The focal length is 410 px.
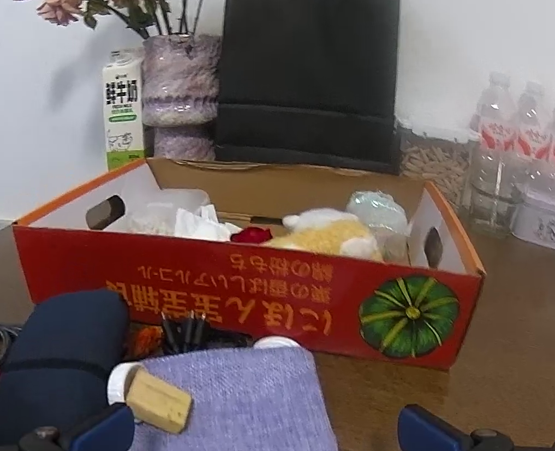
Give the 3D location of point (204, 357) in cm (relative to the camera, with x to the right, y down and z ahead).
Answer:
(-4.1, 7.2, 21.4)

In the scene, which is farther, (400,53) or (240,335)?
(400,53)

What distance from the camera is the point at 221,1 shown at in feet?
2.091

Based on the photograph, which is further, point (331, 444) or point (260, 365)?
point (260, 365)

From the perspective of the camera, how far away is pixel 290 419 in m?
0.187

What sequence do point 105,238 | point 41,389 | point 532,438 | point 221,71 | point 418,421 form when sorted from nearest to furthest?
1. point 418,421
2. point 41,389
3. point 532,438
4. point 105,238
5. point 221,71

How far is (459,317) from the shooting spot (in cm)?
21.9

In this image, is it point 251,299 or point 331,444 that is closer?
point 331,444

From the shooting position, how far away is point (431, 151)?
527 millimetres

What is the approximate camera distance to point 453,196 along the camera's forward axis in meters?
0.540

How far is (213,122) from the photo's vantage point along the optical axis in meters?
0.641

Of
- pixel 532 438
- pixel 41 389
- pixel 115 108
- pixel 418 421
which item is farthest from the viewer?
pixel 115 108

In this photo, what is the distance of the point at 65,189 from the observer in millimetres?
872

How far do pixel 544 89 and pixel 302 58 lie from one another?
1.262 ft

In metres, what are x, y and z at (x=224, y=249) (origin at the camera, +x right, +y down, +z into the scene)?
(-0.031, 0.013, 0.233)

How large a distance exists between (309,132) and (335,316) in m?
0.379

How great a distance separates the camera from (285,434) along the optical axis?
0.178 m

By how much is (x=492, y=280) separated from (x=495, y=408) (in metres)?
0.193

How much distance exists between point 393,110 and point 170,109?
325mm

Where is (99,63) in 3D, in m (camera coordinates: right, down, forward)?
(-0.360, -0.356, 0.746)

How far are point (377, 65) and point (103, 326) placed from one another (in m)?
0.463

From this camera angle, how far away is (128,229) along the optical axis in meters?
0.385

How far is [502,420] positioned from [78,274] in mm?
299
